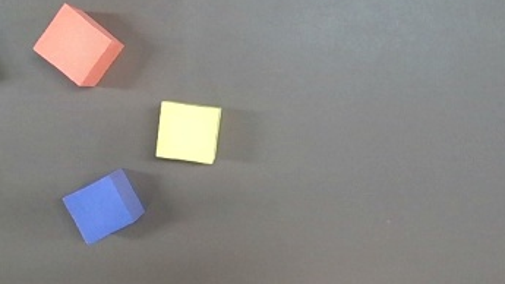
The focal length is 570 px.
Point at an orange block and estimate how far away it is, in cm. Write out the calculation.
Pixel: (76, 44)
Opposite edges: (49, 23), (108, 70)
Size in pixels = √((108 − 49)² + (70 − 23)²) = 75 px
Real size ≈ 7.6 cm
Depth = focal length × real size ÷ size in pixels = 570 × 7.6 ÷ 75 = 57.8 cm
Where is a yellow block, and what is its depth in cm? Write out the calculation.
Pixel: (189, 132)
Opposite edges: (158, 129), (218, 136)
Size in pixels = √((218 − 158)² + (136 − 129)²) = 60 px
Real size ≈ 6.4 cm
Depth = focal length × real size ÷ size in pixels = 570 × 6.4 ÷ 60 = 60.8 cm
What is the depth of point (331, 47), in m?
0.648
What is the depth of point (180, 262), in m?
0.698
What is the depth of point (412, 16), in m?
0.640
